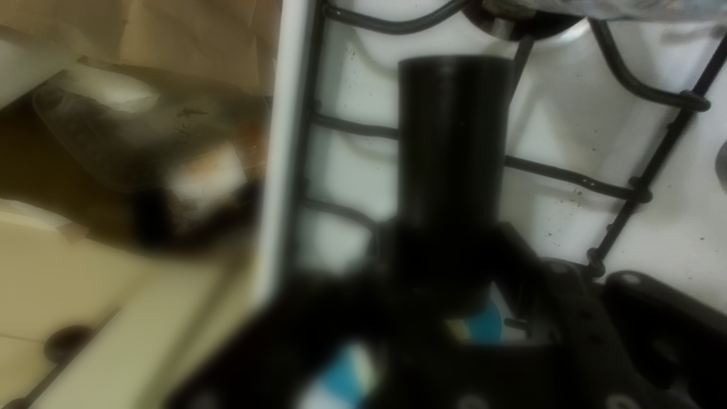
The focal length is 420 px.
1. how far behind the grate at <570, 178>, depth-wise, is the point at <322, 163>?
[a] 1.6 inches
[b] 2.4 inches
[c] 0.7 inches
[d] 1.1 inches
[b] 2.4 inches
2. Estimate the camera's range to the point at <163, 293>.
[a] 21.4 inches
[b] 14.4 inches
[a] 21.4 inches
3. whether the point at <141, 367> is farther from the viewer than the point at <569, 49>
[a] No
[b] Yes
[b] Yes
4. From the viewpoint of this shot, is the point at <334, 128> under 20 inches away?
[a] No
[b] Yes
[b] Yes
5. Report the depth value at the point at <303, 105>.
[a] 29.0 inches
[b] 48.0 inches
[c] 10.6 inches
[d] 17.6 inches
[c] 10.6 inches
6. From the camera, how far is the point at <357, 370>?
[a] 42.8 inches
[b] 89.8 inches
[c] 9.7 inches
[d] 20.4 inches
[c] 9.7 inches
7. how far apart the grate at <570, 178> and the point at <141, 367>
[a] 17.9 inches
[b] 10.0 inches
[a] 17.9 inches
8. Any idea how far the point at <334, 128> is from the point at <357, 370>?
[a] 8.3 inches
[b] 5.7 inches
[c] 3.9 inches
[b] 5.7 inches
